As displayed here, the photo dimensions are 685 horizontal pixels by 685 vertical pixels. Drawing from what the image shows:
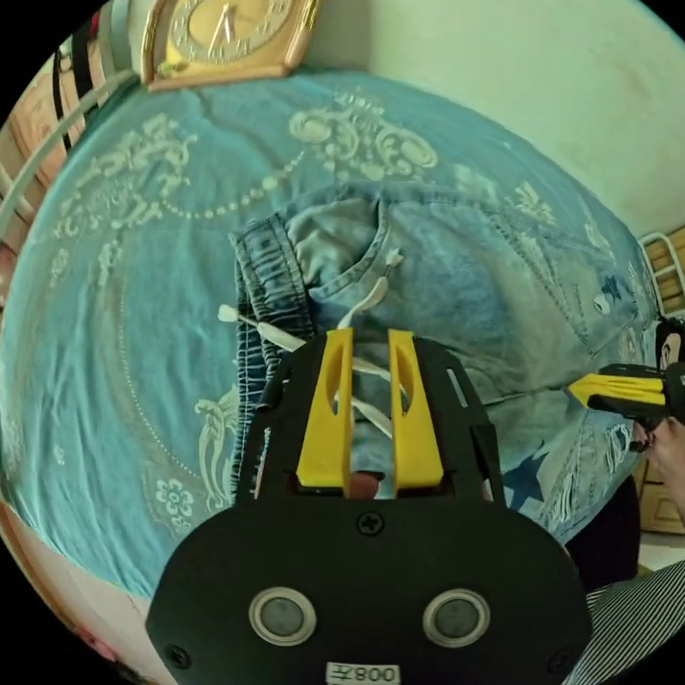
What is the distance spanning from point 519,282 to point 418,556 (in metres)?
0.39

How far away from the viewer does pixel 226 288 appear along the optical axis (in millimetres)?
231

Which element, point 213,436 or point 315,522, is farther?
point 213,436

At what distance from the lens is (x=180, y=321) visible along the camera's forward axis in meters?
0.22

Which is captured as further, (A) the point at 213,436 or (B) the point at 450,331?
(B) the point at 450,331

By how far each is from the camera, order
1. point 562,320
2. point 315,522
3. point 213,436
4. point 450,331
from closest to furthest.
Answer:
1. point 315,522
2. point 213,436
3. point 450,331
4. point 562,320

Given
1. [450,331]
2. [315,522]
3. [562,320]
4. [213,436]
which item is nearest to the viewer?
[315,522]

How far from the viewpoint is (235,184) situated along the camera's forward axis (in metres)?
0.26

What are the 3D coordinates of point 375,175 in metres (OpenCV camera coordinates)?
(0.042, -0.240, 0.298)

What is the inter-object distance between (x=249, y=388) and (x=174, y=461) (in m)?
0.11

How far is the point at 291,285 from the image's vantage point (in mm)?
216

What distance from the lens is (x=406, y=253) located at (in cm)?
26.2

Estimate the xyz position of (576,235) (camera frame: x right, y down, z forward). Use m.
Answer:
(0.604, -0.287, 0.402)

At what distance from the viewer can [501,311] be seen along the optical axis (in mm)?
261

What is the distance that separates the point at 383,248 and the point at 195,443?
27.8 cm

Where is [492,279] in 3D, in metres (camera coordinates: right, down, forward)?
(0.198, -0.084, 0.275)

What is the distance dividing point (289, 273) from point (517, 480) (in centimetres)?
37.3

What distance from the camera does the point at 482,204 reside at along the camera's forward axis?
0.30 meters

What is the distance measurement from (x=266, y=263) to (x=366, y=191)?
0.15 m

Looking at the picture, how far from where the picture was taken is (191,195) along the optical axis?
24.3 cm

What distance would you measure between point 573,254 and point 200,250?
711 millimetres

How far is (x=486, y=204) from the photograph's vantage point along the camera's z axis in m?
0.30

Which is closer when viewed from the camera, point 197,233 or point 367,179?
point 197,233
